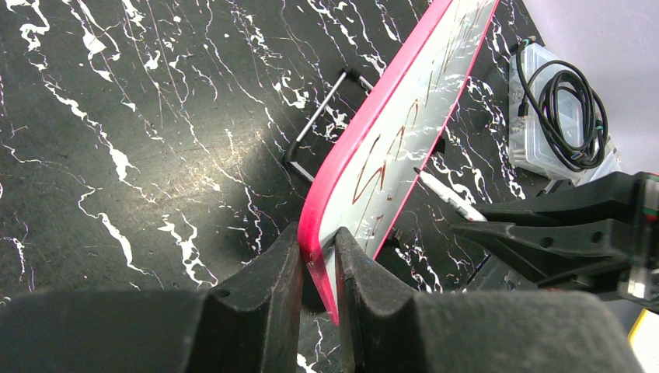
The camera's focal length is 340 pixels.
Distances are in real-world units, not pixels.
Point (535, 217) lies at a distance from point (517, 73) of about 376 millimetres.
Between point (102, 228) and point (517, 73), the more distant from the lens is point (517, 73).
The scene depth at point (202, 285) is 307 millimetres.
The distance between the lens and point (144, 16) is 318 millimetres.
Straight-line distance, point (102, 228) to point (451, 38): 299 millimetres.
